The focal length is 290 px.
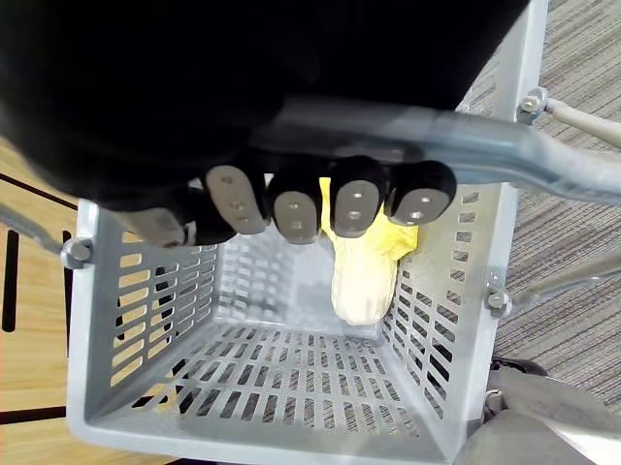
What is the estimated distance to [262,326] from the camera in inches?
13.53

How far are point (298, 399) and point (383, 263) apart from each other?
0.163 meters

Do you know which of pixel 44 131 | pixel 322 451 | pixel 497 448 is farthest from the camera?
pixel 322 451

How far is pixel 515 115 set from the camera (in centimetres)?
14.1

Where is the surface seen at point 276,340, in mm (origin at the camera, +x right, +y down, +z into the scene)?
(-29, 106, 318)

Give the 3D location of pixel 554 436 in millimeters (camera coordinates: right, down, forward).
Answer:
(107, 82, 122)

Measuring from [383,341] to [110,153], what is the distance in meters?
0.323

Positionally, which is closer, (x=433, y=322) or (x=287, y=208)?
(x=287, y=208)

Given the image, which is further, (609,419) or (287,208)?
(609,419)

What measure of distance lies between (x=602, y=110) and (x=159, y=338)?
75.5 cm

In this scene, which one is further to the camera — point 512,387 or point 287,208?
point 512,387

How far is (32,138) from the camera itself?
1.94 inches

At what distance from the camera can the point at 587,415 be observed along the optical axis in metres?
0.138

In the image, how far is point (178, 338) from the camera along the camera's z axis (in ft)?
0.903

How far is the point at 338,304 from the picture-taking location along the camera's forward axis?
1.077 ft

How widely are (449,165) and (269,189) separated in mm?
46

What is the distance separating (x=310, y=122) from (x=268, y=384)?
0.233m

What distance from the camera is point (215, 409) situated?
20.8 cm

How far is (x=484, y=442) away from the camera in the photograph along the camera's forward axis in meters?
0.132

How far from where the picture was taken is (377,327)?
33.7 cm

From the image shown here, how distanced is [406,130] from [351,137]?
1.1cm

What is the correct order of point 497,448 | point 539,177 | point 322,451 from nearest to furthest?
point 539,177 < point 497,448 < point 322,451

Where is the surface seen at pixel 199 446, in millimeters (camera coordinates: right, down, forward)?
(-64, 125, 180)
